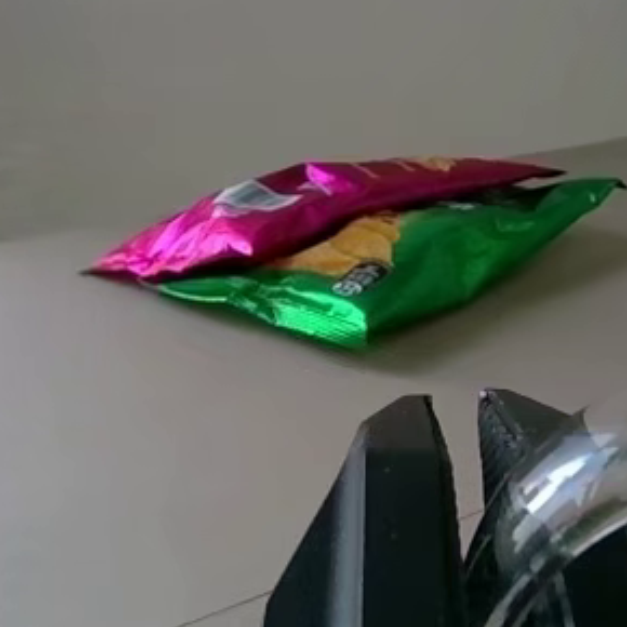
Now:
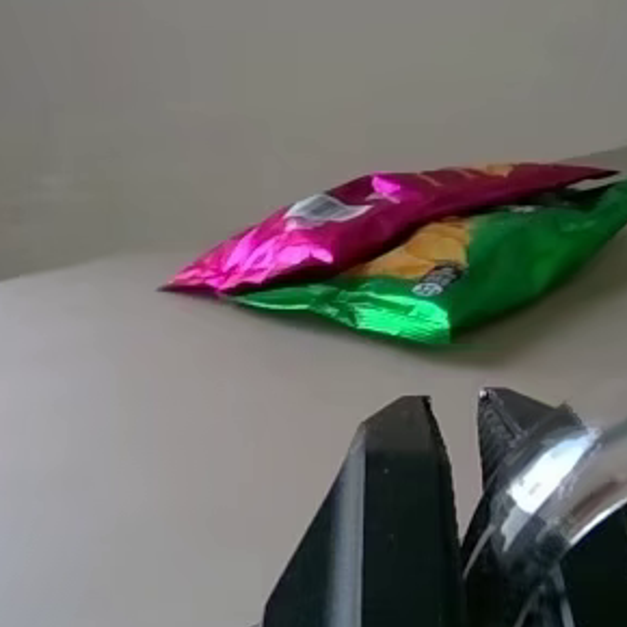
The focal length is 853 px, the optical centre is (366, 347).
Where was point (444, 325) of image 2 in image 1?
[361, 327]
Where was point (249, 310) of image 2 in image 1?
[169, 300]
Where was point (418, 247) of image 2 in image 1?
[344, 242]
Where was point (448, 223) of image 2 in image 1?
[380, 218]
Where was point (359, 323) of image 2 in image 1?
[278, 319]
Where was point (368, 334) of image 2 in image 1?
[286, 331]
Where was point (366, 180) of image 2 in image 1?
[300, 168]
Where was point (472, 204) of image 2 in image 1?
[409, 198]
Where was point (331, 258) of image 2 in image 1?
[251, 249]
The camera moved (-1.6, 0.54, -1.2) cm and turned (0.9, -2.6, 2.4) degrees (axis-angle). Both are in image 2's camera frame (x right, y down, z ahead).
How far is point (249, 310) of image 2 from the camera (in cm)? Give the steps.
Match in image 1: (169, 300)
Lens distortion: small
With the camera's turn undone = (169, 300) rotated by (-0.9, 2.6, -2.4) degrees = (208, 321)
Disparity in x = 208 - 249 = -41 px
Pixels from centre = 208 - 366 = -158 px
Depth = (focal length * move right - pixels from centre * move ahead) / disparity = (853 * (-1.6) - (-158) * (-1.2)) / (-41) = (-1364.8 - 189.6) / (-41) = -1554.4 / (-41) = 37.9 cm
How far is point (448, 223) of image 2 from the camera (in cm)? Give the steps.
Match in image 1: (380, 218)
Lens distortion: small
With the camera's turn undone = (380, 218) rotated by (-0.9, 2.6, -2.4) degrees = (414, 230)
Disparity in x = 414 - 448 = -34 px
Pixels from centre = 414 - 366 = 48 px
Depth = (focal length * move right - pixels from centre * move ahead) / disparity = (853 * (-1.6) - 48 * (-1.2)) / (-34) = (-1364.8 - (-57.6)) / (-34) = -1307.2 / (-34) = 38.4 cm
